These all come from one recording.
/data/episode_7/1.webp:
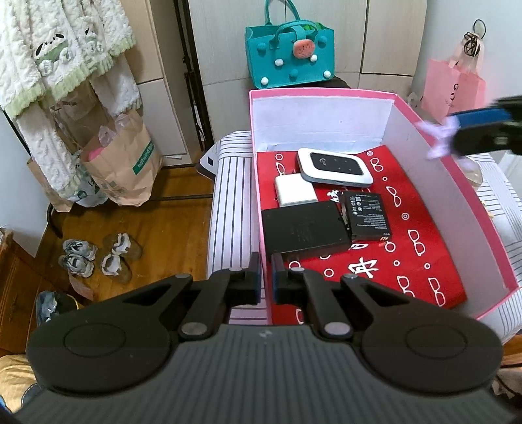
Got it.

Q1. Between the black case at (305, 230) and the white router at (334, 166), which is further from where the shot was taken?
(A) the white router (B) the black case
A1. A

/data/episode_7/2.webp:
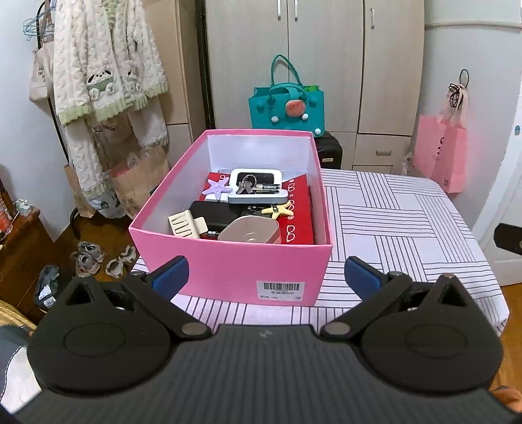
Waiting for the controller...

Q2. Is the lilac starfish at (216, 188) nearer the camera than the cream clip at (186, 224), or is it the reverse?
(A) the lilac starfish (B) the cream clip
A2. B

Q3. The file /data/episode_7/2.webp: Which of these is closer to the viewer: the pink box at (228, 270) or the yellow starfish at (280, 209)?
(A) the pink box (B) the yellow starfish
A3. A

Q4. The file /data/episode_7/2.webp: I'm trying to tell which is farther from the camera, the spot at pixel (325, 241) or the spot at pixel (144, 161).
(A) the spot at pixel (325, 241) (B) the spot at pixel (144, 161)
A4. B

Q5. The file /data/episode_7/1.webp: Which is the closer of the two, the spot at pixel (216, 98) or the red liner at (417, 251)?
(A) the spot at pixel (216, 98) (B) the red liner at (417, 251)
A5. B

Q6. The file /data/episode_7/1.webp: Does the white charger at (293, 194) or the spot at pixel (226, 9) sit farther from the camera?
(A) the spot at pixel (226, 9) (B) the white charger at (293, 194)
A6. A

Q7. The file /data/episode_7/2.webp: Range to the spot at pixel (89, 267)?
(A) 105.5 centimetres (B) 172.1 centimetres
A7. A

